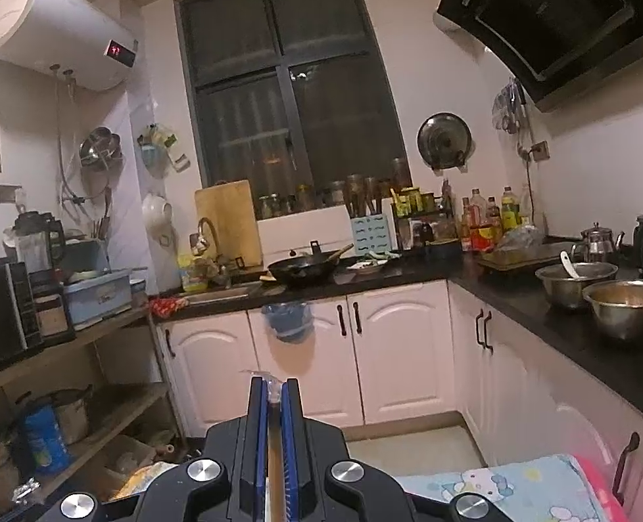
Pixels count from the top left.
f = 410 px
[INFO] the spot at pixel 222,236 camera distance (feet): 7
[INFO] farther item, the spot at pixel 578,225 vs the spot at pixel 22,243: spot at pixel 578,225
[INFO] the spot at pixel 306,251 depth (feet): 7
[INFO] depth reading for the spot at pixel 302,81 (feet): 7
